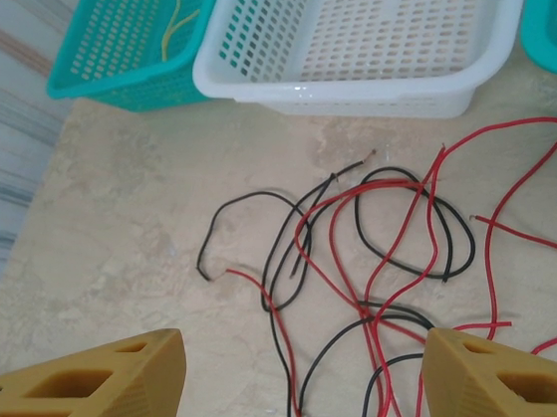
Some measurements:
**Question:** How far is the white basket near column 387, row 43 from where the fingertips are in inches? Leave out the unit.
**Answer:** 15

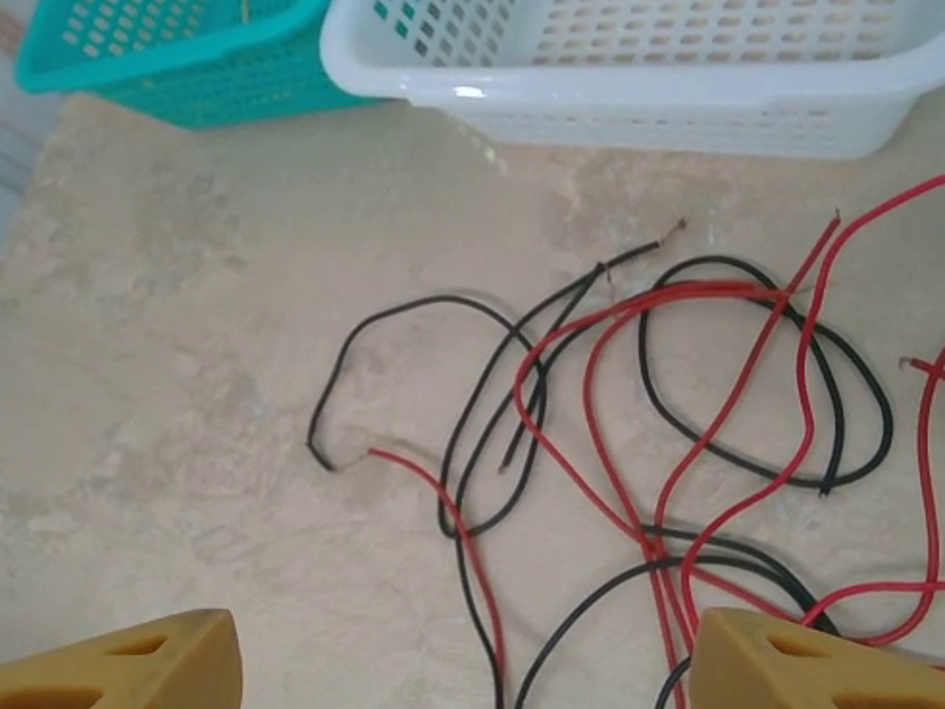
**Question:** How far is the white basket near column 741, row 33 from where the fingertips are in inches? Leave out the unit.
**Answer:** 14

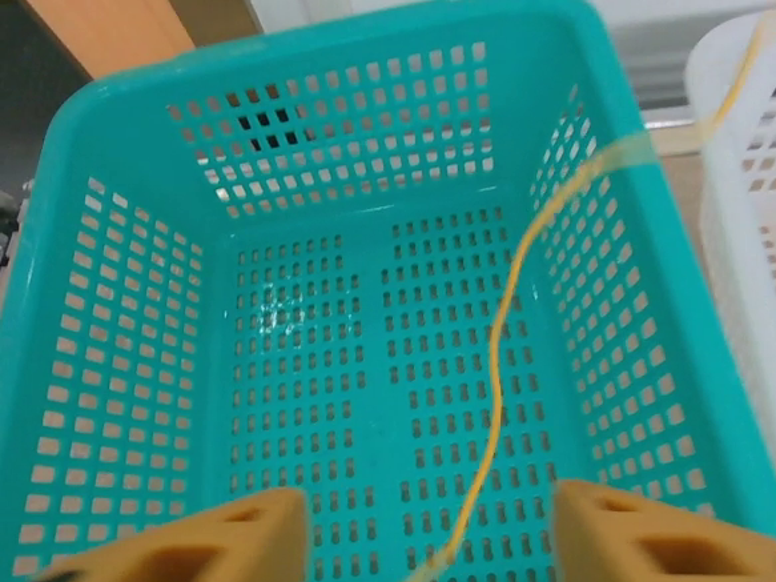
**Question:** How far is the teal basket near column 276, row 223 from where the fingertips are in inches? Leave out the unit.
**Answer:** 10

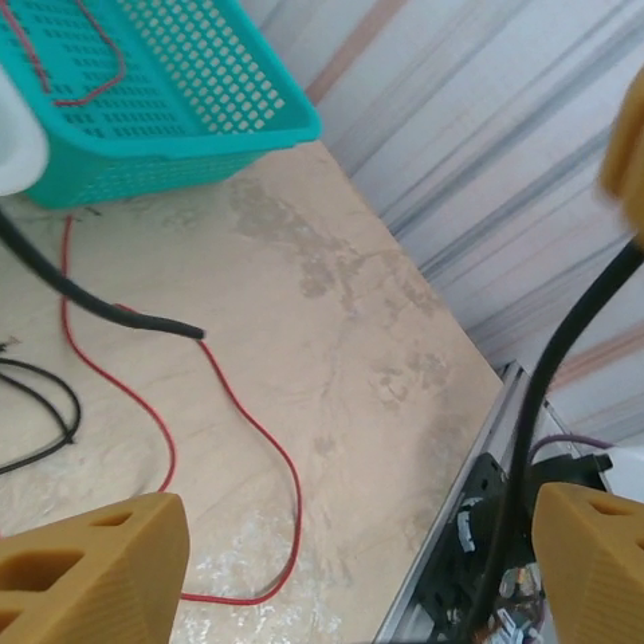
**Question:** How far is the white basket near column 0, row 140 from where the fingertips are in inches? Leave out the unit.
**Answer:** 11

